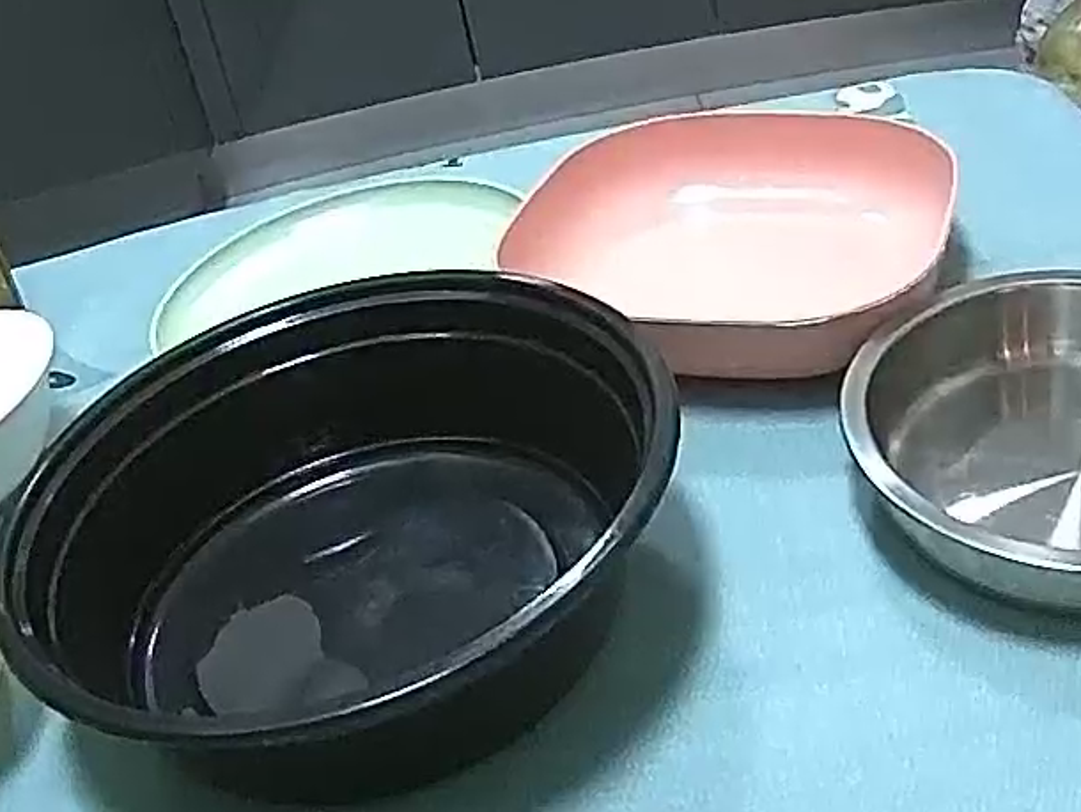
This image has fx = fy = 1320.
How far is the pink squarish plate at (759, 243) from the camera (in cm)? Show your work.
Physical size ≈ 14.0 cm
Edge pixels: (504, 238), (943, 250)
Apparent size = √((943 − 504)² + (250 − 238)²) = 439 px
Depth = focal length × physical size / apparent size = 1320 × 14.0 / 439 = 42.1 cm
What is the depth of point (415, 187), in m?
0.509
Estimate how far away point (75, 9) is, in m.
1.284
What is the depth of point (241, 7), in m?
1.652
